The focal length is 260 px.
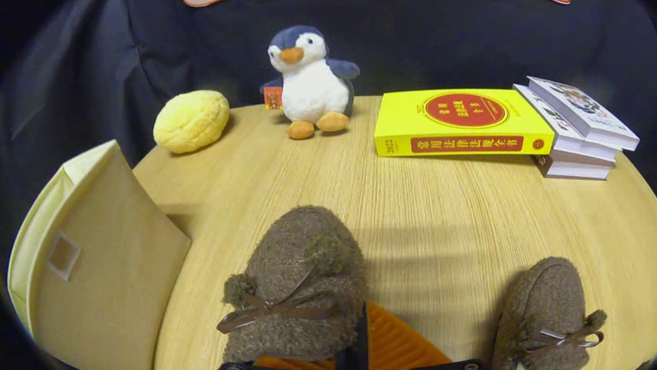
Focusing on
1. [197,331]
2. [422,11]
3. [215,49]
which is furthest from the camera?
[215,49]

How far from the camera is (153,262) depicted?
22.1 centimetres

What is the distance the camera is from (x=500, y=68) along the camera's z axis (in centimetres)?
45.3

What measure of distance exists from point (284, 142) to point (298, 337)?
1.325 feet

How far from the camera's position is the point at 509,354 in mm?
105

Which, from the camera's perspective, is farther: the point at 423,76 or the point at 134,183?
the point at 423,76

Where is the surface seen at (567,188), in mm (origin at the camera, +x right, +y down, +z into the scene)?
(337, -1, 250)

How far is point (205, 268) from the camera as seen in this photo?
265 millimetres

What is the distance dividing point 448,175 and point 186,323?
14.98 inches

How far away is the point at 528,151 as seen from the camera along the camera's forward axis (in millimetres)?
280

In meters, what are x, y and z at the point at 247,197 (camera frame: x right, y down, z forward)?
(-0.115, 0.020, 0.353)

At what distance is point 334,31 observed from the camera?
20.95 inches

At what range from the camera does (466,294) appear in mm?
194

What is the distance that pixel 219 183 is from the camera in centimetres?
39.6

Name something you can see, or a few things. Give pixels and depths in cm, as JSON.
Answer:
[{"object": "pale wooden table", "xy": [441, 220], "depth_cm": 26.6}]

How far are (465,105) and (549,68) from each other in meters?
0.36

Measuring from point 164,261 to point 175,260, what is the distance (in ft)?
0.06

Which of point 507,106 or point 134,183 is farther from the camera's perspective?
point 507,106
